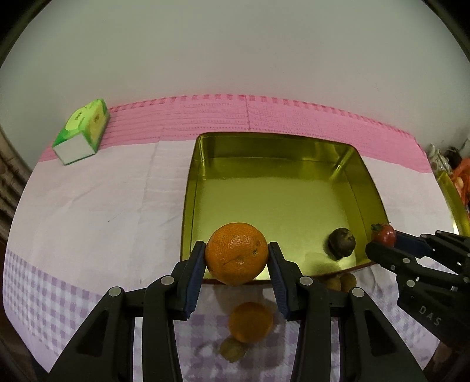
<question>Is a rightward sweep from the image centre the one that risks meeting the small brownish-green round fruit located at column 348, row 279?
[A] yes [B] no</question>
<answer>A</answer>
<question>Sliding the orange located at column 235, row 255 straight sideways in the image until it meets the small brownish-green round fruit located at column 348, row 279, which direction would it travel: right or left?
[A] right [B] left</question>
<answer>A</answer>
